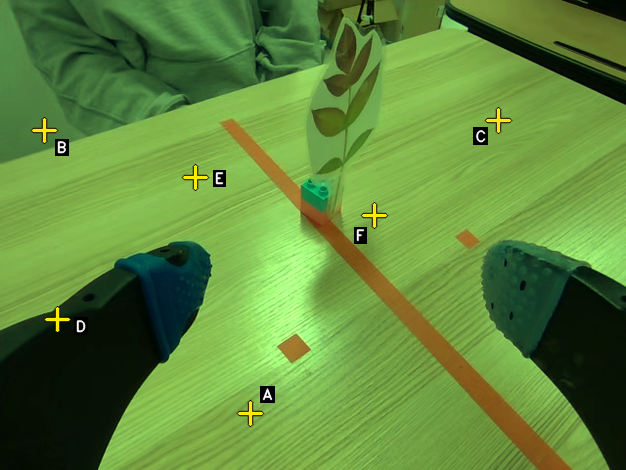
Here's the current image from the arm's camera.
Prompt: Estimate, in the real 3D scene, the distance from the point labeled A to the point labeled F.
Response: 9.3 in

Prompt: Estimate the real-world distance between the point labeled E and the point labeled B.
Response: 25.0 in

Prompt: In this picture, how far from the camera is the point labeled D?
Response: 2.6 in

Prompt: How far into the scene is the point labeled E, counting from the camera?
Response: 17.9 in

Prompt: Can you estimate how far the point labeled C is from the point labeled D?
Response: 23.8 in

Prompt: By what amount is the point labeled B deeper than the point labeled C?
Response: 11.8 in

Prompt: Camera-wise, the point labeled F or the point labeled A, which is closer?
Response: the point labeled A

